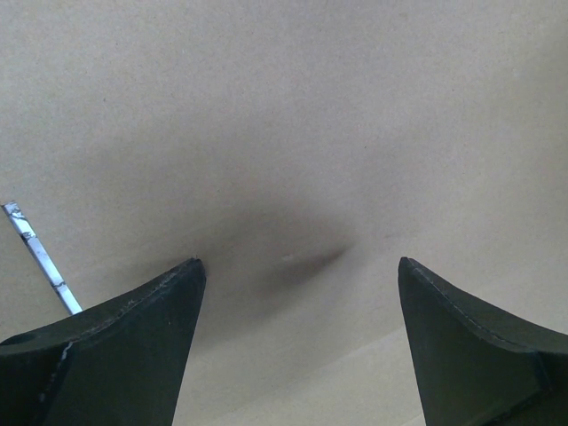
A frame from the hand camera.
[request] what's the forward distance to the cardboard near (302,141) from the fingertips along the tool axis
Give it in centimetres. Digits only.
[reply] 3.9
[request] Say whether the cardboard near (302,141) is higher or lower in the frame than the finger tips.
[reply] higher
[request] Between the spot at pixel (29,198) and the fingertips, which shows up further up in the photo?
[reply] the spot at pixel (29,198)
